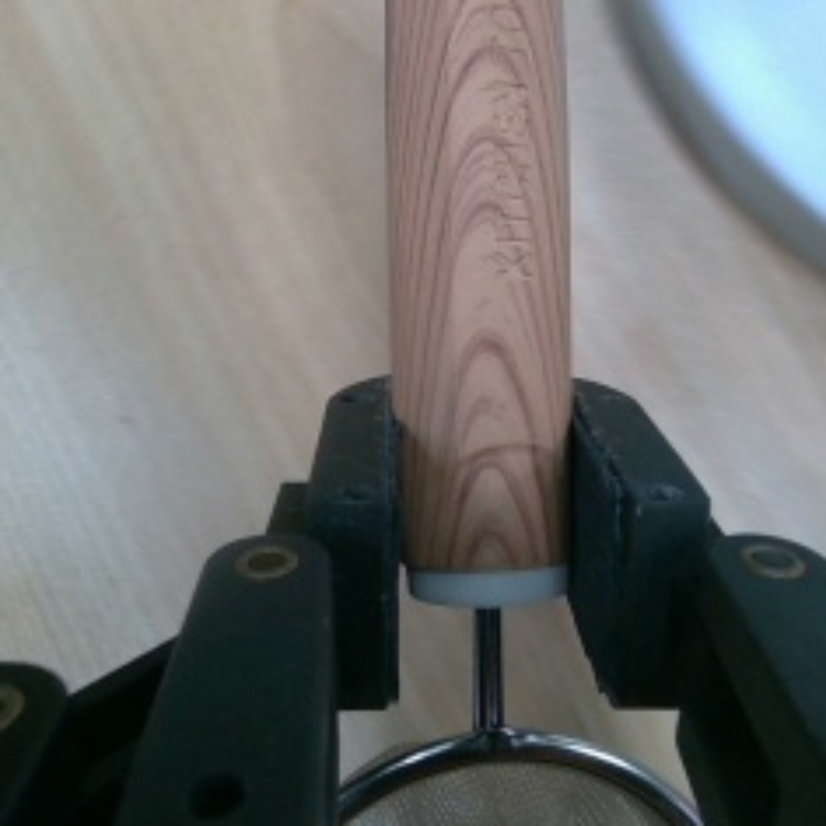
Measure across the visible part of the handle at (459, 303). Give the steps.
Real size ≈ 2.2 cm
Opposite edges: (393, 305), (568, 302)
Apparent size = sqrt((568 - 393)^2 + (305 - 302)^2) = 175 px
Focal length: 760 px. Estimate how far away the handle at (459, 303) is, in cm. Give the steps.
Depth = focal length * real size / apparent size = 760 * 2.2 / 175 = 9.6 cm
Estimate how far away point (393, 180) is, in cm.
9.6
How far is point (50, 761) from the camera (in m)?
0.06
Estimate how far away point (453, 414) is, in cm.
9.2
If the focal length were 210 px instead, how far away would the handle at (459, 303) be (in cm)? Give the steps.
Depth = focal length * real size / apparent size = 210 * 2.2 / 175 = 2.6 cm
